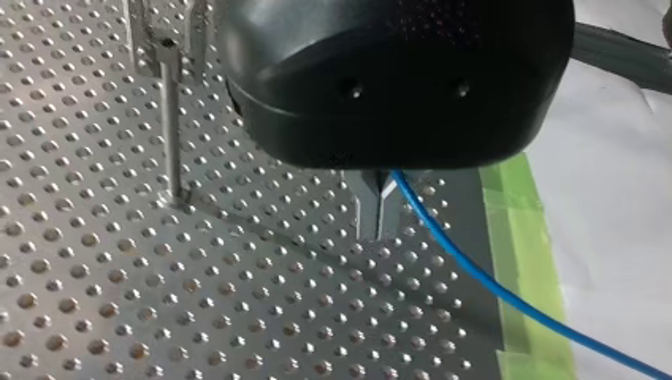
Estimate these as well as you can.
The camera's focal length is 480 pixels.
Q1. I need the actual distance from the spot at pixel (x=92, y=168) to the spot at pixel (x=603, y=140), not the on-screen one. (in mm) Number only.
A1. 435

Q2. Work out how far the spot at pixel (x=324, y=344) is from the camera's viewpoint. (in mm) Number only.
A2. 284

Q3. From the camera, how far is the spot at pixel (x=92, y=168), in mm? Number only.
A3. 307

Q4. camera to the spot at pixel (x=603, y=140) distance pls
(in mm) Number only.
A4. 458

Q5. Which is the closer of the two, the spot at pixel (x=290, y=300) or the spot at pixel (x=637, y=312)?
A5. spot at pixel (x=290, y=300)

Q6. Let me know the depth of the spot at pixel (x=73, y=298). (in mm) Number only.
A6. 262

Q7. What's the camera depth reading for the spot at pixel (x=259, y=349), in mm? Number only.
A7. 273

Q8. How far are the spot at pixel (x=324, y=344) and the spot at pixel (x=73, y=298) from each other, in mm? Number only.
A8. 140

